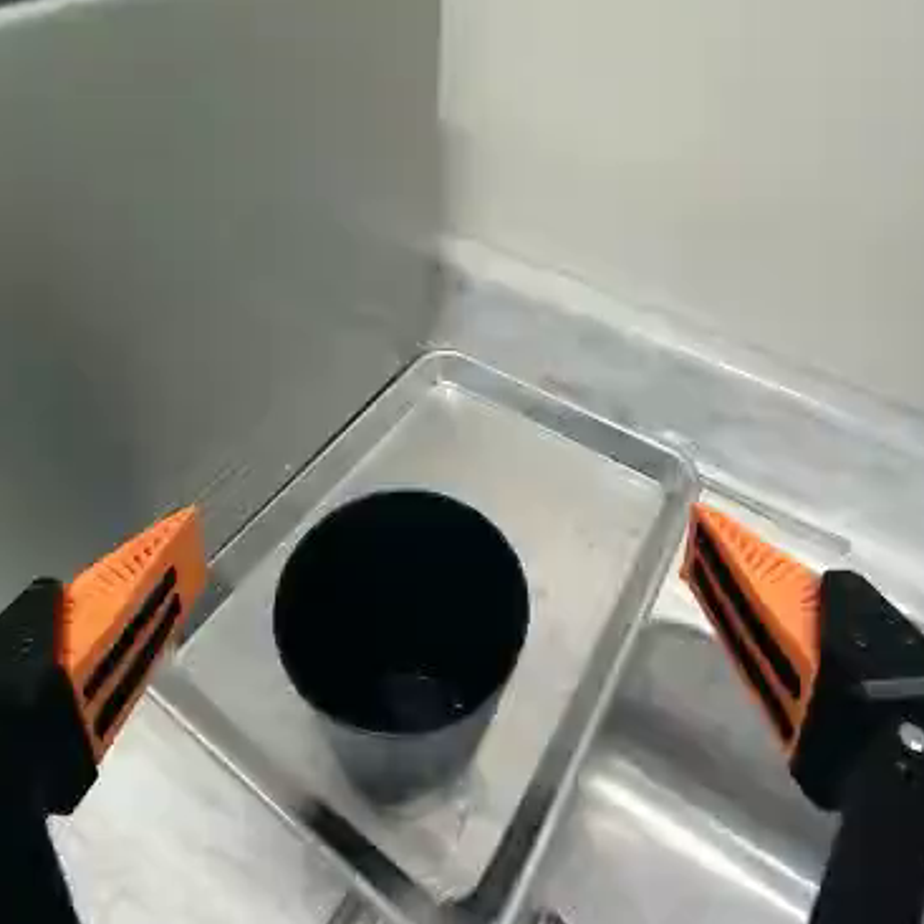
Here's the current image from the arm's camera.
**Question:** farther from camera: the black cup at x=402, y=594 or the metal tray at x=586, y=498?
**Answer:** the metal tray

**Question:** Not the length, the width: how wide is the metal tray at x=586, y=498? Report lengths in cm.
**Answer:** 23.8 centimeters

